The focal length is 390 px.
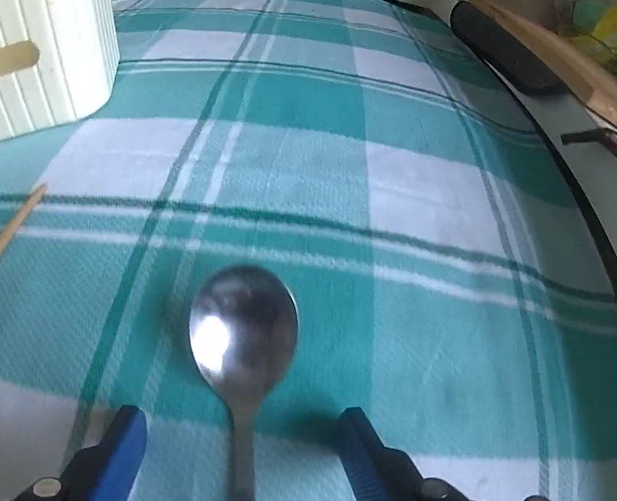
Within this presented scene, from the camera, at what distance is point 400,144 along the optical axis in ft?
0.759

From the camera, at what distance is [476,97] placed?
0.319 metres

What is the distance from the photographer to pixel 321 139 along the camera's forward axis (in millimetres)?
220

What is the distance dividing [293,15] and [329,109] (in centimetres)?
23.4

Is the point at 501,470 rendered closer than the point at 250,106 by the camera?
Yes

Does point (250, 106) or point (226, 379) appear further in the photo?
point (250, 106)

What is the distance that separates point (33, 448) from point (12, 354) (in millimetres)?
40

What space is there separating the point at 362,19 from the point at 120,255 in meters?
0.431

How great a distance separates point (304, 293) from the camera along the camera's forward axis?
0.150m

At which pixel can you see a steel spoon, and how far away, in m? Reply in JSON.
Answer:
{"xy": [243, 353], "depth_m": 0.118}

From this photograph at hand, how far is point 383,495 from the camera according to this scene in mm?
74

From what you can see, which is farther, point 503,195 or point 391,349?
point 503,195

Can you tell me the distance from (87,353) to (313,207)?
118 millimetres

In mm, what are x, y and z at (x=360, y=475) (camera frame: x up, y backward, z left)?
(-60, -91, -17)

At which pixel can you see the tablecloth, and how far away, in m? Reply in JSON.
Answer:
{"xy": [434, 228], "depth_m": 0.188}

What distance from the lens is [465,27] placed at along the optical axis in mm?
403

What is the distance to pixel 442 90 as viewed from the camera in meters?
0.308

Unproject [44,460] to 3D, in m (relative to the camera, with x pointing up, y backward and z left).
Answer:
(-0.068, -0.091, 0.086)

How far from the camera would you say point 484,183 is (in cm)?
22.5
